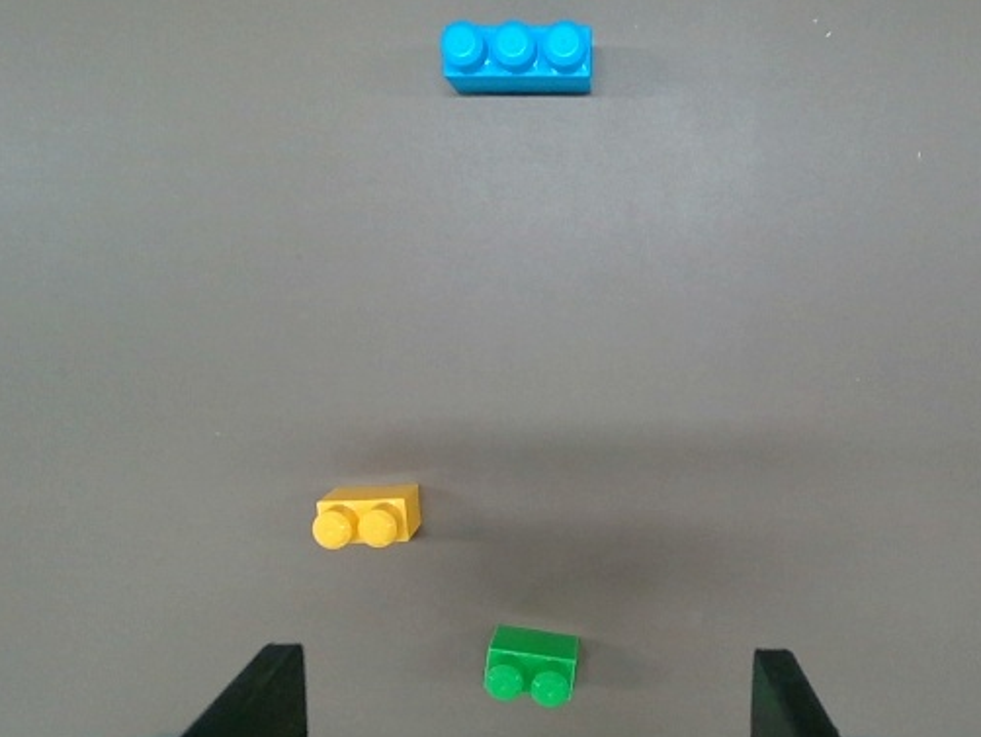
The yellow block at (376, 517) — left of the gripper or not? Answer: yes
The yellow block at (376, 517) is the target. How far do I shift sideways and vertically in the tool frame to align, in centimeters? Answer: left: 12.6 centimetres; down: 6.0 centimetres
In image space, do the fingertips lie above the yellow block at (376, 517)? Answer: no
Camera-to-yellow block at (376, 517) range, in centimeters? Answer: 50.4 centimetres
